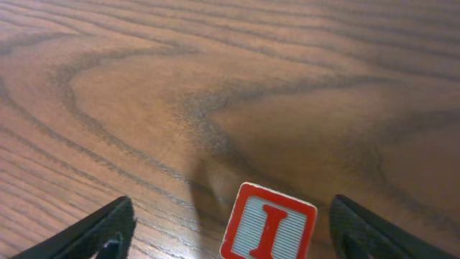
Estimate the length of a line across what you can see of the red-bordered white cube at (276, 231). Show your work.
Real size ≈ 2.9 cm
Edge pixels: (230, 218), (309, 241)
Size in pixels = √((309 − 230)² + (241 − 218)²) = 82 px
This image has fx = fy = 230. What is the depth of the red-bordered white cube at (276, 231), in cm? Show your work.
Depth = focal length × real size ÷ size in pixels = 230 × 2.9 ÷ 82 = 8.1 cm
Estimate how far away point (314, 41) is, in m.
0.135
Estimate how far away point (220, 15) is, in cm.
15.5
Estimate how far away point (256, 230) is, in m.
0.085
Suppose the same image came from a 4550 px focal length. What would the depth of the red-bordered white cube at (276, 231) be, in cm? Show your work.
Depth = focal length × real size ÷ size in pixels = 4550 × 2.9 ÷ 82 = 160.9 cm
